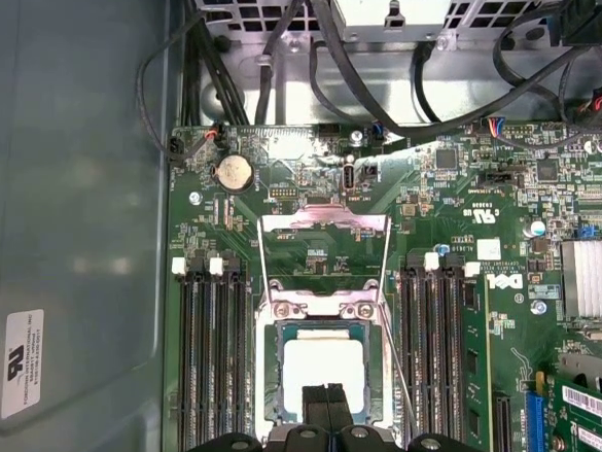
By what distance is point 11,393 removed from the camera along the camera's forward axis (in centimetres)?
11.8

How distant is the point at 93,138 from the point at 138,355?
0.354ft

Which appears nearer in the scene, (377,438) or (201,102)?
(377,438)

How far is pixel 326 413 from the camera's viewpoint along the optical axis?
0.129 m

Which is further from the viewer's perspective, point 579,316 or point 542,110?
point 542,110

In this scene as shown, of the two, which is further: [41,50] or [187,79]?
[187,79]

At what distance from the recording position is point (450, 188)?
23.6 cm

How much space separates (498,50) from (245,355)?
0.223m

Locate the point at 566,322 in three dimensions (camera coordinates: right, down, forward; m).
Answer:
(0.148, 0.054, 0.224)

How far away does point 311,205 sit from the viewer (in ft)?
0.775

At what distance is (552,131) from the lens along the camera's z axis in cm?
23.8

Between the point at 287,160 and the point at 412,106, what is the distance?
8.6 centimetres

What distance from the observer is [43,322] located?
0.132 m

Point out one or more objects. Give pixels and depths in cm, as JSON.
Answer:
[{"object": "cpu cover", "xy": [326, 216], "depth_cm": 23.6}]

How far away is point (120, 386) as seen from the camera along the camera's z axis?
0.606 feet

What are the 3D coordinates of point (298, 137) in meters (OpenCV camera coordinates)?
(-0.001, -0.052, 0.243)

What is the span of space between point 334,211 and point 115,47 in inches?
5.35

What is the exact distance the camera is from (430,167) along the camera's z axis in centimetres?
23.8
